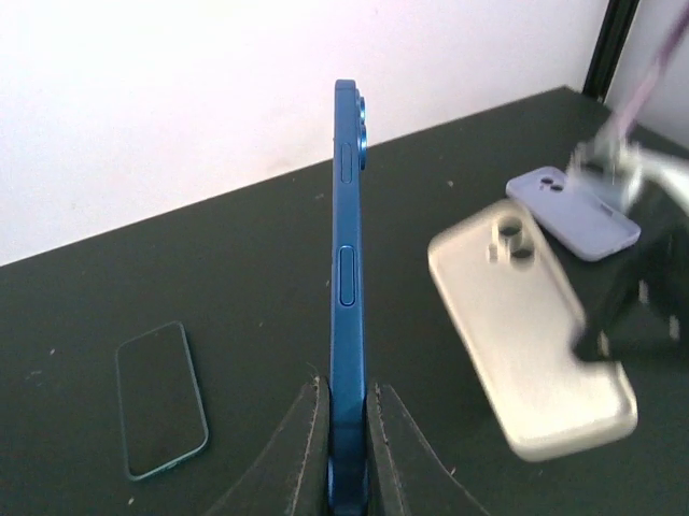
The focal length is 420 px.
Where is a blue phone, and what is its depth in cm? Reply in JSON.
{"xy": [348, 483], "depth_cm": 6.1}
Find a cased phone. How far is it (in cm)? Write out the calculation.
Position in the image: (512, 305)
Opposite edges: (472, 360), (583, 309)
Span in pixels = √((583 − 472)² + (360 − 309)²) = 122 px
True span ≈ 7.6 cm
Depth = focal length × true span ÷ span in pixels = 420 × 7.6 ÷ 122 = 26.2 cm
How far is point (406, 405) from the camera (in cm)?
36.9
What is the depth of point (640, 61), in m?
0.65
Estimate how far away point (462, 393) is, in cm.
37.0
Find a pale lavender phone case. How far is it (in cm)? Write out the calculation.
Position in the image: (589, 228)
Opposite edges: (517, 177), (621, 250)
Span in pixels = √((621 − 517)² + (250 − 177)²) = 127 px
True span ≈ 15.7 cm
Depth = focal length × true span ÷ span in pixels = 420 × 15.7 ÷ 127 = 51.9 cm
